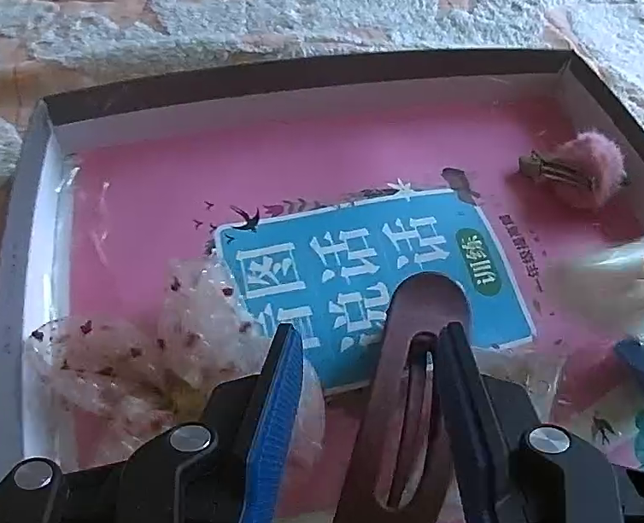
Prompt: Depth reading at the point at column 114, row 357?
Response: 162 mm

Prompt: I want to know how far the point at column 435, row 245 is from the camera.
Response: 226 mm

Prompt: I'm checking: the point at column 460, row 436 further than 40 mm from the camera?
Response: yes

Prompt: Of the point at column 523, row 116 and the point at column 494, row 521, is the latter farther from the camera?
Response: no

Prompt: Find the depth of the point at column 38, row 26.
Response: 306 mm

